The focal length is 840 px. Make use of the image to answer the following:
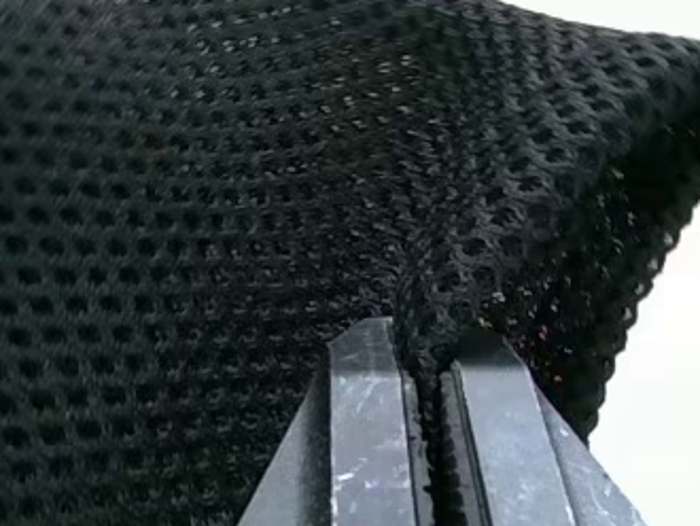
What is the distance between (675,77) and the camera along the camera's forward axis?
0.104m

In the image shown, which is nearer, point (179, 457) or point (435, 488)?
point (435, 488)

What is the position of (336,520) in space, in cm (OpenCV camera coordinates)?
(-0.1, 1.9, 6.4)

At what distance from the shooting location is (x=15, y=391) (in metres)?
0.093

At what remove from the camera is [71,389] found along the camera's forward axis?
0.095m

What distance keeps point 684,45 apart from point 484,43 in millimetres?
25

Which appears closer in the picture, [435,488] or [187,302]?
[435,488]

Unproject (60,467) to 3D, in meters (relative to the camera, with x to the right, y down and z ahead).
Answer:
(-0.031, 0.022, 0.092)

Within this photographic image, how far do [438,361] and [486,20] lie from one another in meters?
0.055

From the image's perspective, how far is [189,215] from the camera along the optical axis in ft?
0.357

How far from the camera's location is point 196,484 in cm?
9.5

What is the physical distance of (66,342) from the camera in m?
0.097

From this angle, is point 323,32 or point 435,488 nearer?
point 435,488

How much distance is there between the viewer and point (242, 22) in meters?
0.116

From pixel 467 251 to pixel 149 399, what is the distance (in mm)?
40

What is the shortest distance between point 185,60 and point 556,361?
6.1 centimetres

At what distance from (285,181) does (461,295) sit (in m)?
0.034

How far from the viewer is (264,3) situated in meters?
0.117

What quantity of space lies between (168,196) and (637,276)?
0.195ft

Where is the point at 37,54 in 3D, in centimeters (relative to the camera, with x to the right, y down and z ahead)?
(-3.9, -2.6, 10.8)

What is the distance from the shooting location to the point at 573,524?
0.064 meters
